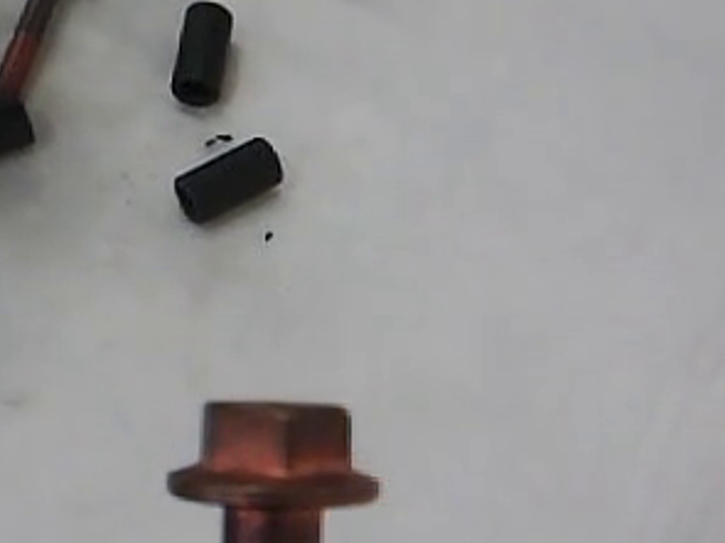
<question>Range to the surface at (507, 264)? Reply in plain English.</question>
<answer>The distance between the lens and the surface at (507, 264) is 416 millimetres.</answer>
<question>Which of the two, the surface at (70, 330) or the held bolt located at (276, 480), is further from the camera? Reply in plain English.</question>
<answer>For the surface at (70, 330) versus the held bolt located at (276, 480), the deeper object is the surface at (70, 330).</answer>
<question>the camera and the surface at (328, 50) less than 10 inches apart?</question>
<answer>No</answer>
